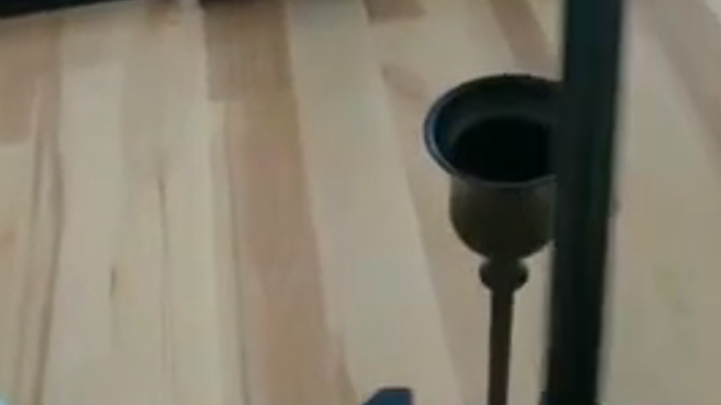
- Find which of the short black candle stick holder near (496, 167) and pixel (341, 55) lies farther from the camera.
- It would be pixel (341, 55).
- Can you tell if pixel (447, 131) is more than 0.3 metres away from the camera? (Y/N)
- N
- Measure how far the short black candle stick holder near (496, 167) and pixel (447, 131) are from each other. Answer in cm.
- About 1.2 centimetres, straight-line.
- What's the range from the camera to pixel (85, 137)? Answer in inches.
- Somewhere near 18.1 inches.
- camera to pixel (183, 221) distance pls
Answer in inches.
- 16.3 inches, roughly.
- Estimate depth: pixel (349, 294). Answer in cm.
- Looks like 37.4 centimetres.
